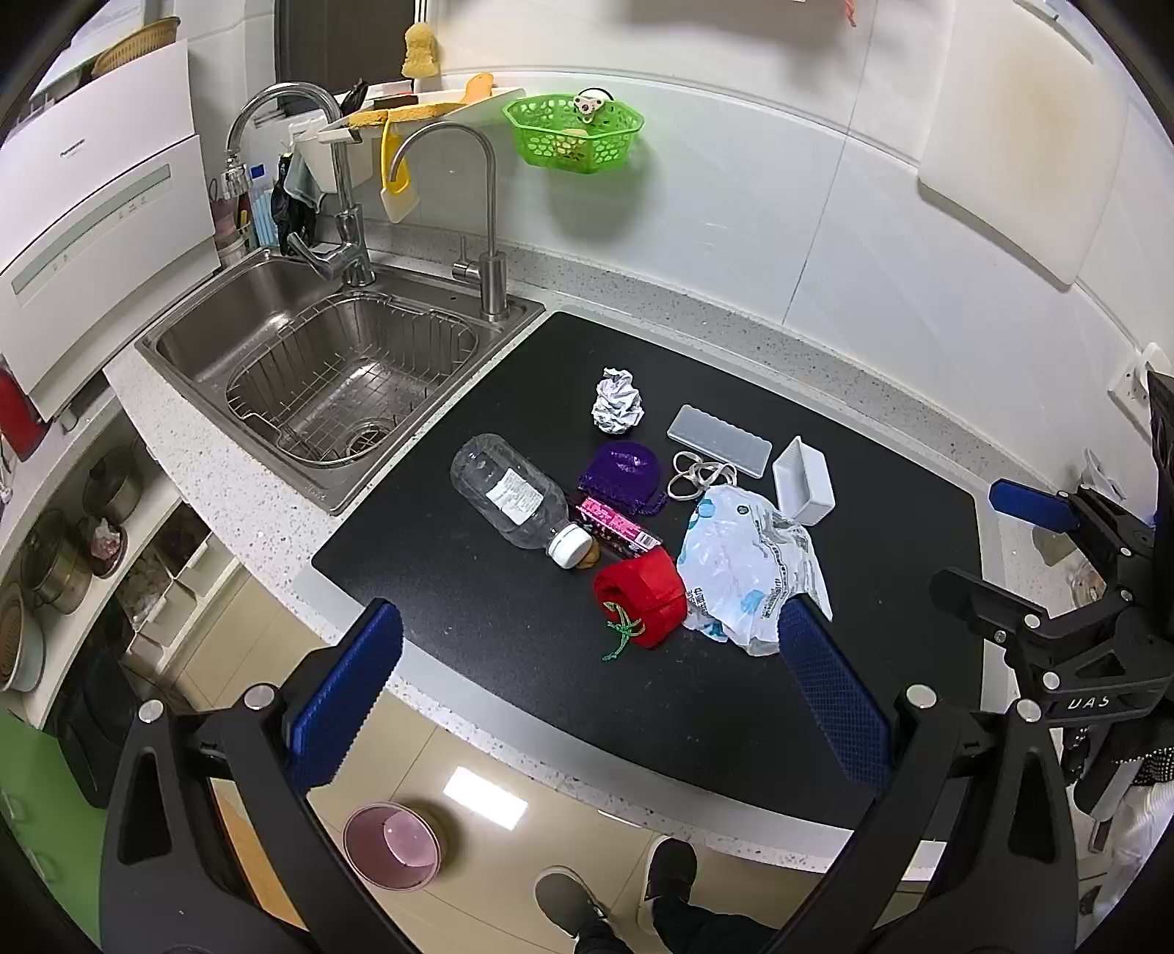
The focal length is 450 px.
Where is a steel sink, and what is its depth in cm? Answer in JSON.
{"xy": [323, 368], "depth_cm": 64.0}
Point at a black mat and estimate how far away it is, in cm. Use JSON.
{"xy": [514, 632], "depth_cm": 32.4}
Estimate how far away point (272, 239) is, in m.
0.719
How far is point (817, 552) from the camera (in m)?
0.391
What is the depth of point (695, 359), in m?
0.556
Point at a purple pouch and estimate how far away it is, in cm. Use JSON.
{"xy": [624, 474], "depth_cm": 42.2}
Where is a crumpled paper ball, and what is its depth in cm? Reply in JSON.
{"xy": [618, 401], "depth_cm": 43.3}
